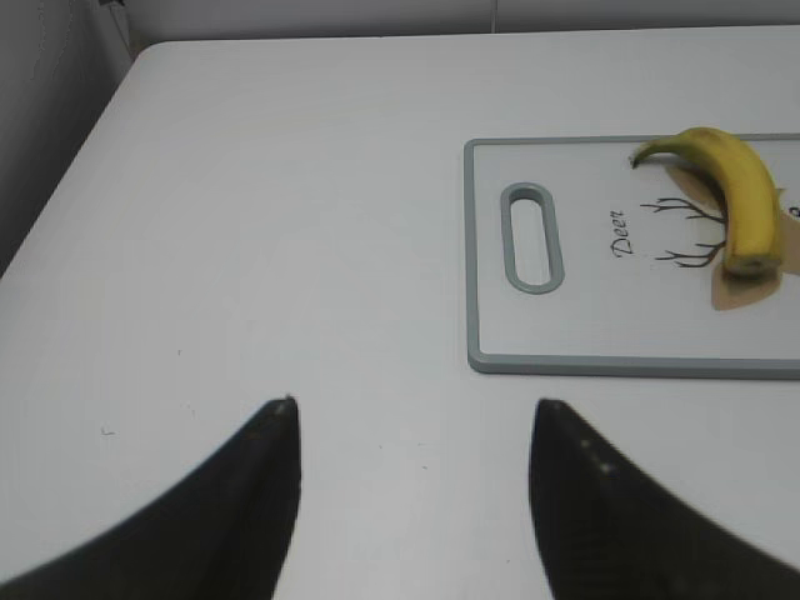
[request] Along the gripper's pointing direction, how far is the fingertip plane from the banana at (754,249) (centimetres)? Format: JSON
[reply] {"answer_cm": 28.1}
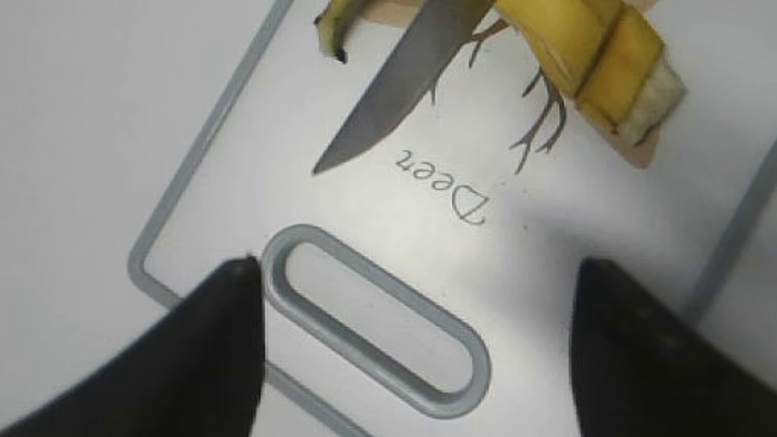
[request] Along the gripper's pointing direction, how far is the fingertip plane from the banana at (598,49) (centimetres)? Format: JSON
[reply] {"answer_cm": 18.0}
